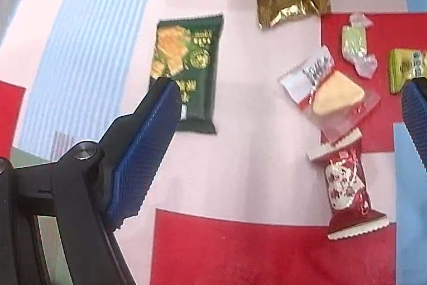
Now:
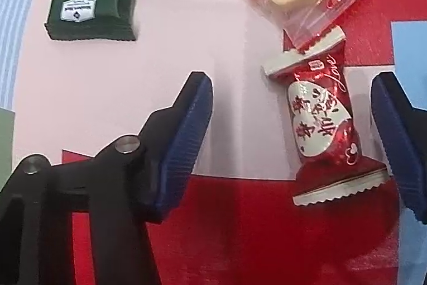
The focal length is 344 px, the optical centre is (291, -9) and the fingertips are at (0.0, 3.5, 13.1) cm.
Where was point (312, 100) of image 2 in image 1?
[340, 176]
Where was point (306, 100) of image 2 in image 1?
[336, 175]
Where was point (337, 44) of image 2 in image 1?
[356, 140]
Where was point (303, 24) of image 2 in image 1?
[334, 127]
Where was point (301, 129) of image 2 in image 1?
[333, 193]
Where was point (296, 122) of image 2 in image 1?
[330, 189]
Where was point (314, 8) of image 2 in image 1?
[342, 117]
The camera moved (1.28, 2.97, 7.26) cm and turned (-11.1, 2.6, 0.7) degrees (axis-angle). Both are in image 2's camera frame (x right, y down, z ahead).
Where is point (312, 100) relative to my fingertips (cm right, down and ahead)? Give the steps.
In image 1: (340, 176)
Lens distortion: too large to triangulate
Depth by eye ~ 11.3 cm
Right of the camera = (x - centre x) * depth / focal length = (312 - 291) * 11.3 / 344 = 0.7 cm
Down from the camera = (y - centre y) * depth / focal length = (100 - (-9)) * 11.3 / 344 = 3.6 cm
Offset = (right, down, depth) - fingertips = (0.7, 3.6, 11.3) - (0.0, 3.5, 13.1) = (0.7, 0.1, -1.8) cm
Between the fingers? yes
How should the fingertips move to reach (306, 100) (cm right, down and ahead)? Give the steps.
In image 1: (336, 175)
Lens distortion: too large to triangulate
Depth by eye ~ 11.4 cm
Right of the camera = (x - centre x) * depth / focal length = (306 - 291) * 11.4 / 344 = 0.5 cm
Down from the camera = (y - centre y) * depth / focal length = (100 - (-9)) * 11.4 / 344 = 3.6 cm
Offset = (right, down, depth) - fingertips = (0.5, 3.6, 11.4) - (0.0, 3.5, 13.1) = (0.5, 0.1, -1.7) cm
Between the fingers? yes
